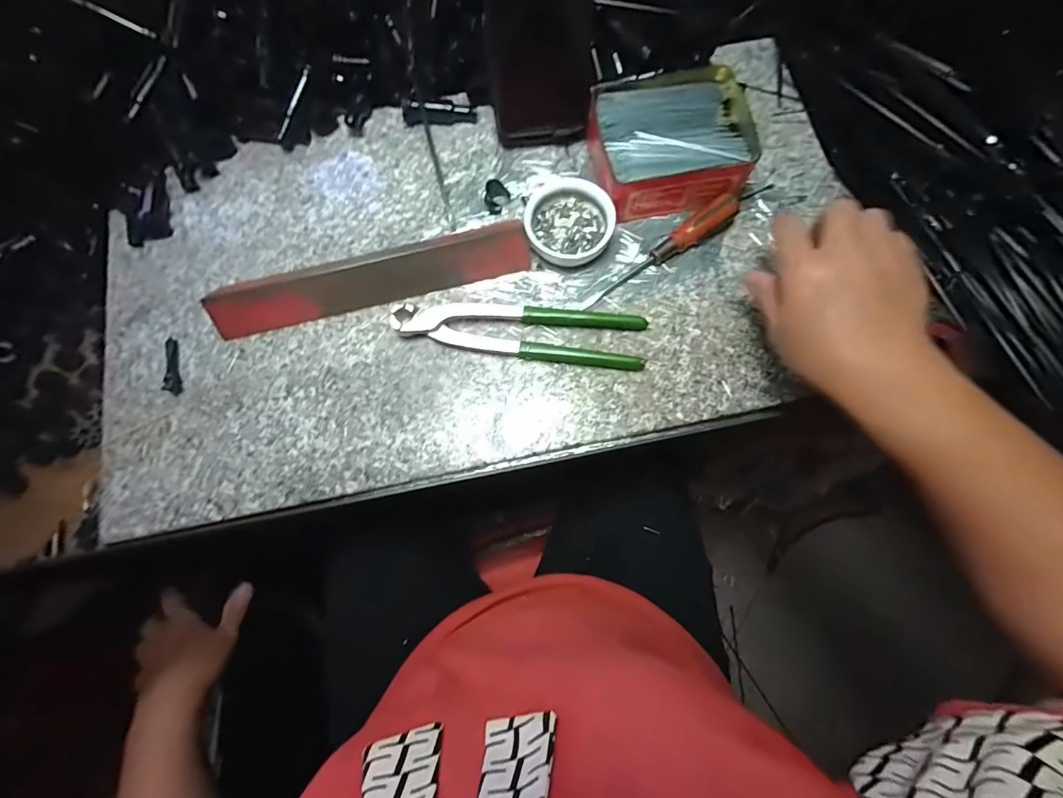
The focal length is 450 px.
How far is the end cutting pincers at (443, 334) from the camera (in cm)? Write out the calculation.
Edge pixels: (397, 304), (643, 331)
Actual size ≈ 19.9 cm
Size in the image = √((643 − 397)² + (331 − 304)²) = 247 px
Depth = focal length × actual size / size in the image = 450 × 19.9 / 247 = 36.3 cm
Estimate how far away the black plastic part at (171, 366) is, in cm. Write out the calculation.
Edge pixels: (172, 337), (172, 394)
Actual size ≈ 4.6 cm
Size in the image = 394 − 337 = 57 px
Depth = focal length × actual size / size in the image = 450 × 4.6 / 57 = 36.3 cm
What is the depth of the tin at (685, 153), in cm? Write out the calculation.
Edge pixels: (589, 159), (756, 129)
Actual size ≈ 14.5 cm
Size in the image = √((756 − 589)² + (159 − 129)²) = 170 px
Depth = focal length × actual size / size in the image = 450 × 14.5 / 170 = 38.4 cm
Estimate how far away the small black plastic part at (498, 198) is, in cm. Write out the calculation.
Edge pixels: (496, 178), (496, 214)
Actual size ≈ 3.1 cm
Size in the image = 214 − 178 = 36 px
Depth = focal length × actual size / size in the image = 450 × 3.1 / 36 = 38.8 cm
